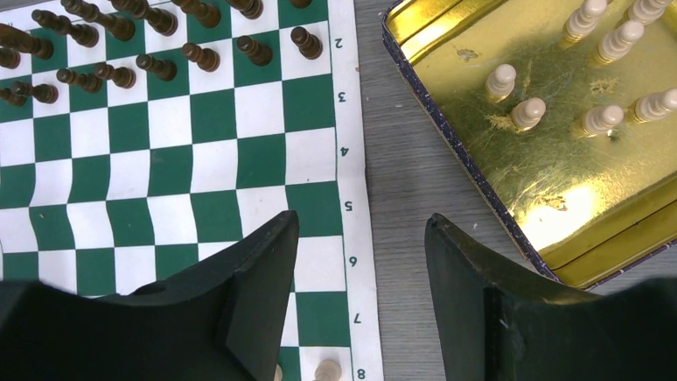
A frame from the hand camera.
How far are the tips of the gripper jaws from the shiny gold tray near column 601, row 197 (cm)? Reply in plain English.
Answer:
Measured from the fingertips, the shiny gold tray near column 601, row 197 is 15.6 cm away.
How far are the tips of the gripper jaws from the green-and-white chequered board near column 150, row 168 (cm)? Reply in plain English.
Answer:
Measured from the fingertips, the green-and-white chequered board near column 150, row 168 is 21.0 cm away.
